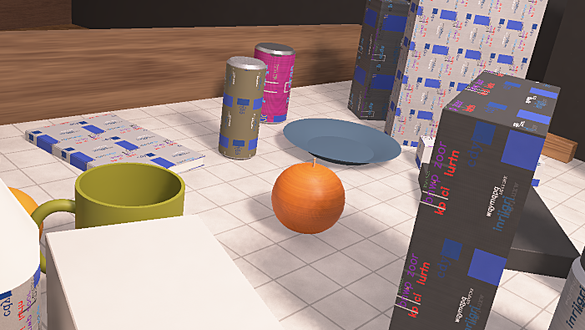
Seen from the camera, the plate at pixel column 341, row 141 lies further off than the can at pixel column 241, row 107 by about 150 mm.
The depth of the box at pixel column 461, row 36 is 898 mm.
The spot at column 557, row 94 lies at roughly 454 mm from the camera.
